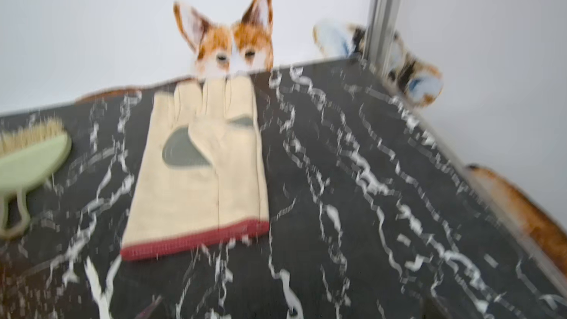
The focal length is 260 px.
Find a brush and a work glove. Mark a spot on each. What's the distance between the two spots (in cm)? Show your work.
Brush: at (9, 174), depth ~ 28.5 cm
Work glove: at (200, 178), depth ~ 27.2 cm
Difference in the image plane ~ 21.7 cm
Depth difference = 28.5 - 27.2 = 1.3 cm
Total distance = sqrt(difference in the image plane**2 + depth difference**2) = sqrt(21.7**2 + 1.3**2) = 21.7 cm
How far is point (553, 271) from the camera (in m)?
0.214
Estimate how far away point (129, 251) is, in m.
0.218
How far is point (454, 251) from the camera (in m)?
0.224
